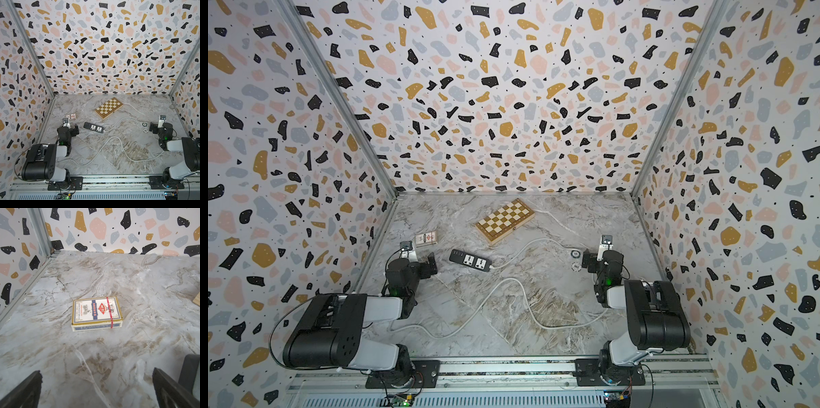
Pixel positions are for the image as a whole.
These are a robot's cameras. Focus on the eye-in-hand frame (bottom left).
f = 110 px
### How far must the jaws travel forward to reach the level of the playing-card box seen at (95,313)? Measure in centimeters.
11.9

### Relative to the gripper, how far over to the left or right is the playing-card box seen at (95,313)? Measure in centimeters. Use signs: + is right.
-0.4

